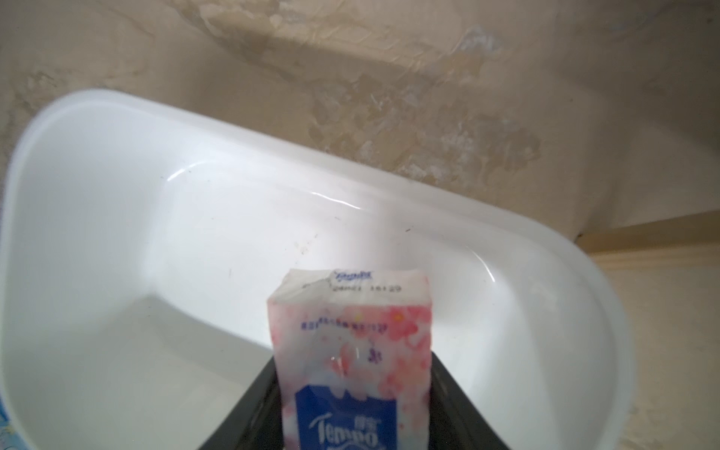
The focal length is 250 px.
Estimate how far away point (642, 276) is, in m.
0.133
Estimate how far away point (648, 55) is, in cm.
12.6
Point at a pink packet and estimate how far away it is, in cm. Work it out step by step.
Location: (351, 321)
Endpoints: (275, 359), (431, 359)
Size in pixels = 431 − 275 = 156 px
Real size ≈ 4.4 cm
Depth = focal length × real size ÷ size in pixels = 250 × 4.4 ÷ 156 = 7.1 cm
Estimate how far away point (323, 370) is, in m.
0.071
